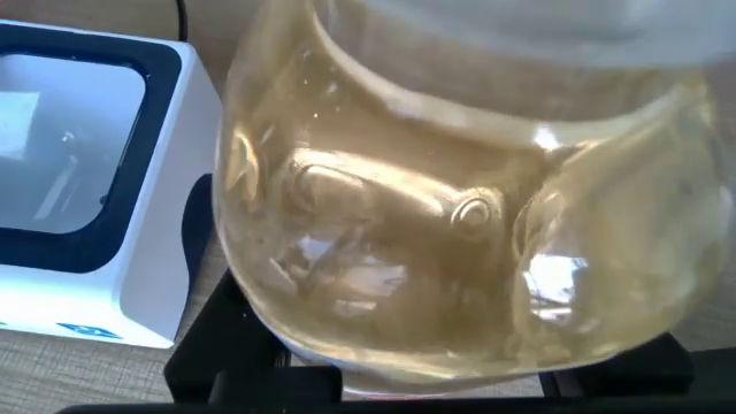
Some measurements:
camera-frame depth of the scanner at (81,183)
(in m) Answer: 0.127 m.
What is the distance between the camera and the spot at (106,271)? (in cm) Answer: 11.6 cm.
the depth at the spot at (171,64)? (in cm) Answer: 14.5 cm.
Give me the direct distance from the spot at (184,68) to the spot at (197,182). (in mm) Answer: 45 mm.
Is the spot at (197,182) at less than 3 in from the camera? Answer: No.
